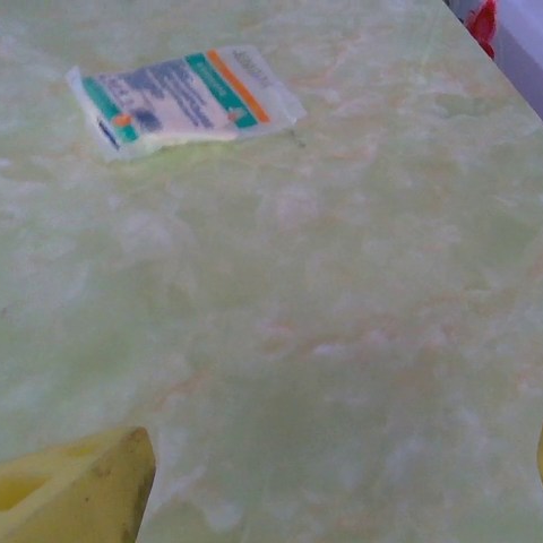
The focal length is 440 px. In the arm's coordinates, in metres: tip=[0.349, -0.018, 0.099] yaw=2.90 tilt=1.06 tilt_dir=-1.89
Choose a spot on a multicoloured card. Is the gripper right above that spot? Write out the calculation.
Multicoloured card: at (181, 96)
Going straight down, the gripper lands at: (315, 506)
Error right in the picture ≈ -0.090 m
Error up in the picture ≈ 0.229 m
Picture right, in the arm's axes = (cos(yaw), sin(yaw)) = (cos(2.90), sin(2.90)) = (-0.971, 0.239)
Picture up, in the arm's axes = (-sin(yaw), cos(yaw)) = (-0.239, -0.971)
Move = error right · picture right + error up · picture up = -0.090 · (-0.971, 0.239) + 0.229 · (-0.239, -0.971) = (0.033, -0.244) m
Target = tip + move = (0.349, -0.018) + (0.033, -0.244) = (0.382, -0.262) m
Distance to move = √(0.033² + (-0.244)²) = 0.246 m
Lined up (within 0.02 m)? 0.246 ≥ 0.02, so no
